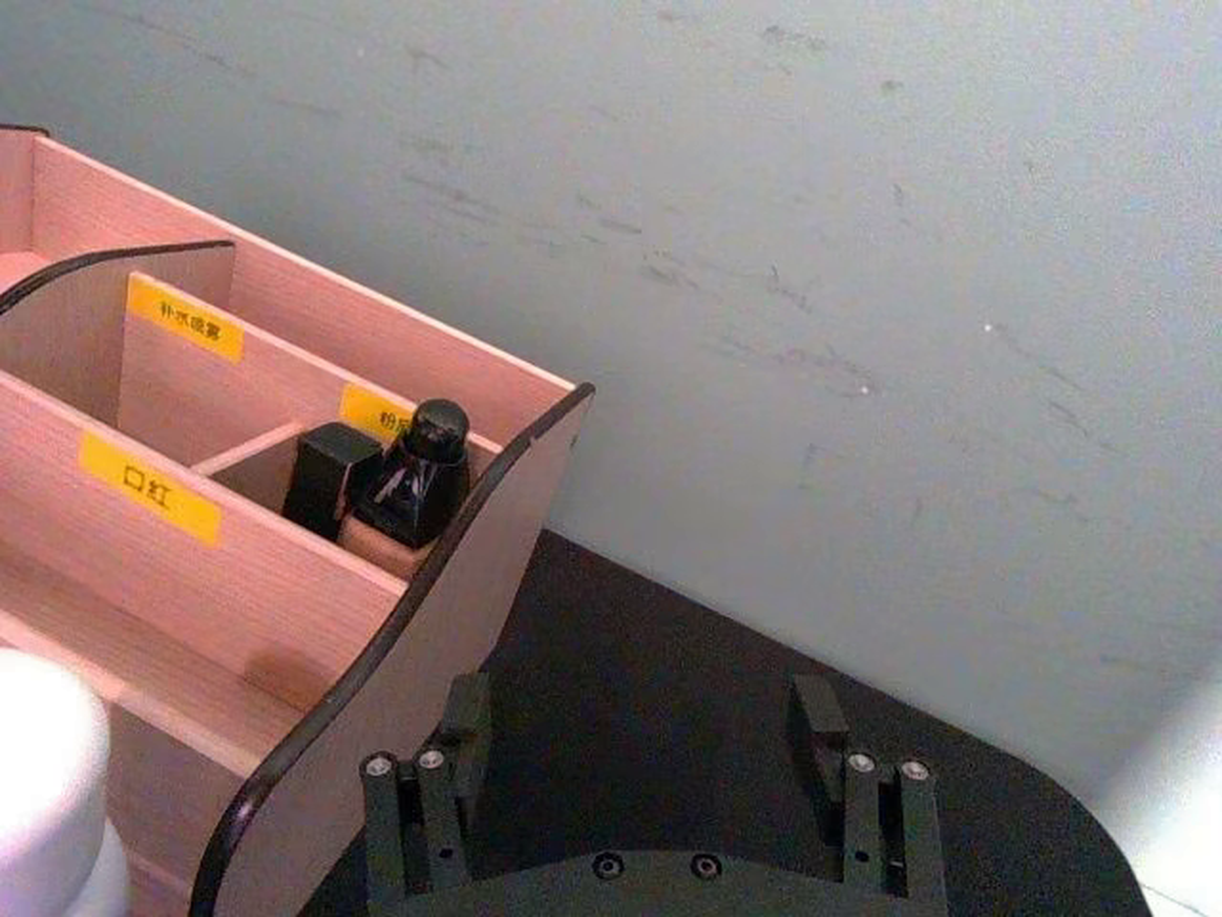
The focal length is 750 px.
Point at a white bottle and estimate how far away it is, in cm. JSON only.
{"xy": [62, 851], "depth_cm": 9.3}
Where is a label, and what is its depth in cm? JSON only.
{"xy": [146, 486], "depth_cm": 21.7}
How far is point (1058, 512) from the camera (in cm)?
37.8
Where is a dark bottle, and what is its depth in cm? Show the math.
Location: (422, 486)
Opposite edges: (389, 536), (463, 413)
Apparent size = √((463 − 389)² + (536 − 413)²) = 144 px
Physical size ≈ 4.2 cm
Depth = focal length × physical size ÷ apparent size = 750 × 4.2 ÷ 144 = 21.9 cm
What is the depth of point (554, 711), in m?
0.330
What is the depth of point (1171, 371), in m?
0.342
